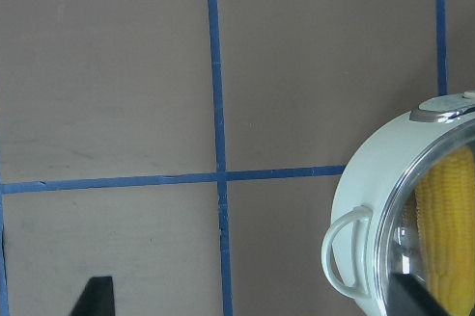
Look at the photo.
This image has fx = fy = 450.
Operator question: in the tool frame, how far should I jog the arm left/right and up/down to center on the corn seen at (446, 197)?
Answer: Right by 19.3 centimetres; down by 3.1 centimetres
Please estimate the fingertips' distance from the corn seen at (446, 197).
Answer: 30.1 centimetres
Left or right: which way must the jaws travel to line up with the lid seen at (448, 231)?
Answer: Right
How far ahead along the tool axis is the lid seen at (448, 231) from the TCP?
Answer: 22.9 centimetres
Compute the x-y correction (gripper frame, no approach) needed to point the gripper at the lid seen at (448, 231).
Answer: Right by 19.7 centimetres; down by 6.2 centimetres
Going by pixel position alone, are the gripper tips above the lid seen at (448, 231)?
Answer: No
